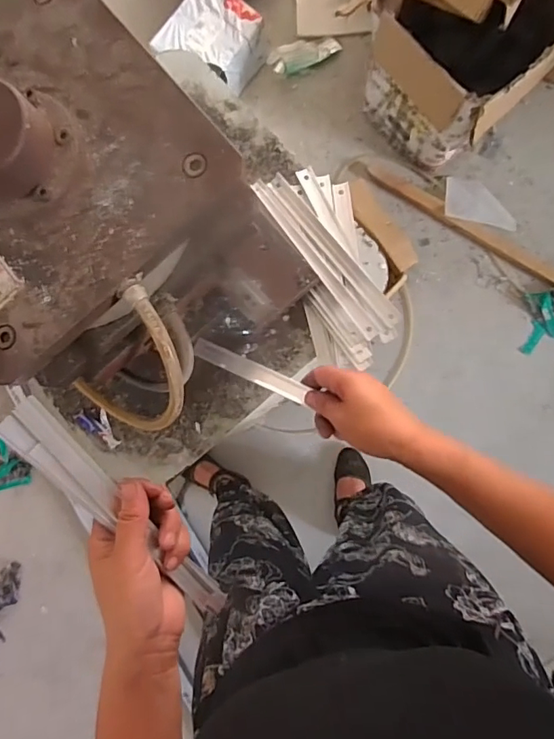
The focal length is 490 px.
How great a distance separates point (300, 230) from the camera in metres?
0.579

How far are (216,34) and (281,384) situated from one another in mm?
1277

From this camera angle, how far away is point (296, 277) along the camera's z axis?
52.9 cm

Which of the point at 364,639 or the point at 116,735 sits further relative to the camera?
the point at 364,639

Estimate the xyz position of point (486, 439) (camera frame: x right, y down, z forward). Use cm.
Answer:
(54.8, 18.4, 132.1)

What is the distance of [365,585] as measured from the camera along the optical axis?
1.711 ft

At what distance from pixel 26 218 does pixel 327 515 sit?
1.198 m

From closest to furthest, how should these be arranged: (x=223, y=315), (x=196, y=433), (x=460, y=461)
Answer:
(x=460, y=461), (x=223, y=315), (x=196, y=433)

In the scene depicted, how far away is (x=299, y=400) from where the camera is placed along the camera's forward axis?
508 mm

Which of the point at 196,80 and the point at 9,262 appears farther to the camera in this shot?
the point at 196,80

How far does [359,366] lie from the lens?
1.813ft

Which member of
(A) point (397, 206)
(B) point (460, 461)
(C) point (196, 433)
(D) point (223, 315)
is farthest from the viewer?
(A) point (397, 206)

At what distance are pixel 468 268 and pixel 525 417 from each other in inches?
17.40

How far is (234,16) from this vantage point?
135.1cm

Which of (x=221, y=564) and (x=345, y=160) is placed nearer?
(x=221, y=564)

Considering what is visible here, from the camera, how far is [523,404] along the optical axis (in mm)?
1315

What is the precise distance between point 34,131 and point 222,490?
1.115 meters

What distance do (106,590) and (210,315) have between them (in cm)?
27.7

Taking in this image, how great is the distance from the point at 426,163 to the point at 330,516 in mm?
1034

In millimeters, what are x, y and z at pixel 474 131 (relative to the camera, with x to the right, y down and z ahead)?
(450, -543, 1156)

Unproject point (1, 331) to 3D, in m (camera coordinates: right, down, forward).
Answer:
(-0.187, -0.026, 0.326)

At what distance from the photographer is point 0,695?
1502 millimetres

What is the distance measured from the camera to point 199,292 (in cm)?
43.2
